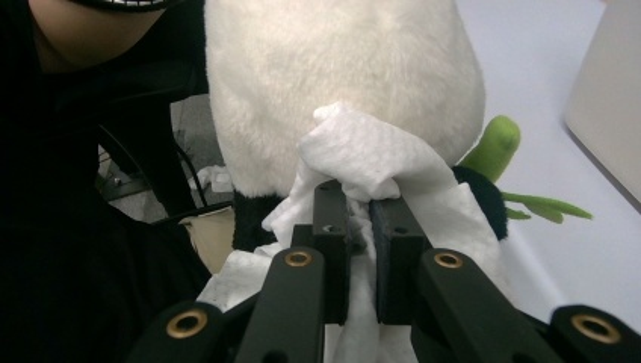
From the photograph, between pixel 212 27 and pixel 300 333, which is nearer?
pixel 300 333

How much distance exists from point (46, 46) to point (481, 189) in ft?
1.412

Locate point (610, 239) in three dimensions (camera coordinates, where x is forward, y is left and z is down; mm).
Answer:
(236, -210, 42)

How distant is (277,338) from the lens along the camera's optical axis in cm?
5.0

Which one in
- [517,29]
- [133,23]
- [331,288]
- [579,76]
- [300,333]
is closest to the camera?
[300,333]

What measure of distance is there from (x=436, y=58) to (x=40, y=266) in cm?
36.1

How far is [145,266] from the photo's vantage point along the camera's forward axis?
372 mm

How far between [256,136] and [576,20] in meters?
0.485

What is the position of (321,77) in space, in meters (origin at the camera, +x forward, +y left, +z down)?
(0.125, 0.000, -0.039)

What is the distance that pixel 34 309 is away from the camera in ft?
0.895

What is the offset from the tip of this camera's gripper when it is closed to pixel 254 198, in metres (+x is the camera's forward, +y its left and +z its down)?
(0.038, 0.039, 0.001)

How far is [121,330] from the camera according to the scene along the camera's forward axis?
314 millimetres

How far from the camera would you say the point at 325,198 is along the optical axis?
0.093 meters

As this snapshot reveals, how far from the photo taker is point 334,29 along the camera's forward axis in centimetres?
12.3

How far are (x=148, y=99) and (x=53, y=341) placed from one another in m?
0.287

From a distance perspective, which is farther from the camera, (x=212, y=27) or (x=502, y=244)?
(x=502, y=244)

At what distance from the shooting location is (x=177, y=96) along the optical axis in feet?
1.426

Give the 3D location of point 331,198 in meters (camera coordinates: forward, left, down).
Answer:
(0.093, -0.003, 0.005)

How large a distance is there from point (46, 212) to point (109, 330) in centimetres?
13.4

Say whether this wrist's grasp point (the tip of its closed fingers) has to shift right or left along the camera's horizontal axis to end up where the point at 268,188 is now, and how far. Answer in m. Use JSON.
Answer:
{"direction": "left", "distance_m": 0.032}

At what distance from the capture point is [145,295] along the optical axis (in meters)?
0.345

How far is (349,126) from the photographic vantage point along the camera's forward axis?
0.307ft

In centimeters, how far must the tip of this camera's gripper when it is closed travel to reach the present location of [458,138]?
5.2

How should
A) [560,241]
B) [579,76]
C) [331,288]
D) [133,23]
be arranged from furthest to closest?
[133,23] > [579,76] > [560,241] > [331,288]

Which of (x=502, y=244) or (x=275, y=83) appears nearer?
(x=275, y=83)

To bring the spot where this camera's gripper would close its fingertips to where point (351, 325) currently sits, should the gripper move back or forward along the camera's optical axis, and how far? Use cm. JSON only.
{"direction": "back", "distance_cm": 3.1}

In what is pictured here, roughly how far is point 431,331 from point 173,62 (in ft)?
1.597
